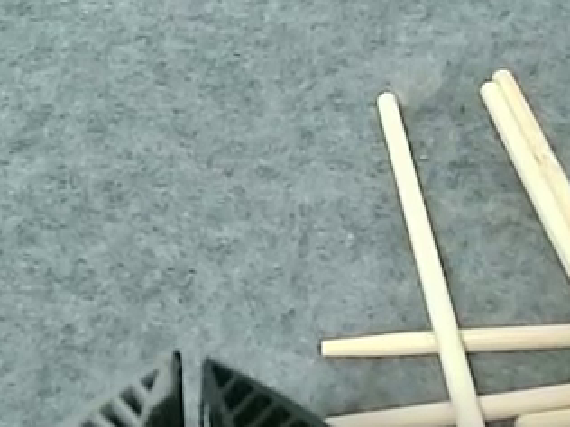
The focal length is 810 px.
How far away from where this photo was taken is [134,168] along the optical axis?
0.21 meters

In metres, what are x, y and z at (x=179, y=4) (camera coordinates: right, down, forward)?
(-0.032, -0.063, 0.250)

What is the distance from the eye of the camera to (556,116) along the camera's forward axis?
0.717 ft

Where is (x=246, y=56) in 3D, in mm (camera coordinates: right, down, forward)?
(-11, -45, 237)

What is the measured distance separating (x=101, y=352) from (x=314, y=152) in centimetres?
7.6

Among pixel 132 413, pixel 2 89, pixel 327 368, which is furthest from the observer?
pixel 2 89

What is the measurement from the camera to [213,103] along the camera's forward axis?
0.23 meters

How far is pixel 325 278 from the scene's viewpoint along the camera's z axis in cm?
19.1

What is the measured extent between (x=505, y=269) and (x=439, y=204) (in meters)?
0.02

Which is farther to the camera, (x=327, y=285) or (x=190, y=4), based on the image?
(x=190, y=4)

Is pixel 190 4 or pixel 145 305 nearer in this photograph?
pixel 145 305

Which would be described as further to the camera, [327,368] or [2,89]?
[2,89]

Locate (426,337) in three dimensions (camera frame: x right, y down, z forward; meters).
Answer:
(0.032, 0.028, 0.182)

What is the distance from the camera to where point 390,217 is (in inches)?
8.01

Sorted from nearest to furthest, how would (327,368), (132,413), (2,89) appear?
(132,413), (327,368), (2,89)

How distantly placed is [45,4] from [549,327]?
0.574 ft

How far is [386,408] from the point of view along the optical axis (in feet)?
0.57

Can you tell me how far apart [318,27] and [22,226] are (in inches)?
4.05

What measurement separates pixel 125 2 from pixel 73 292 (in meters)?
0.10

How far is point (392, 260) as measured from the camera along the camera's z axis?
0.639 ft

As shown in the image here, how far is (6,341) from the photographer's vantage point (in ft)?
0.61

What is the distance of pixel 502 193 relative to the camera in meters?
0.21

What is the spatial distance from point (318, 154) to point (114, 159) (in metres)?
0.05
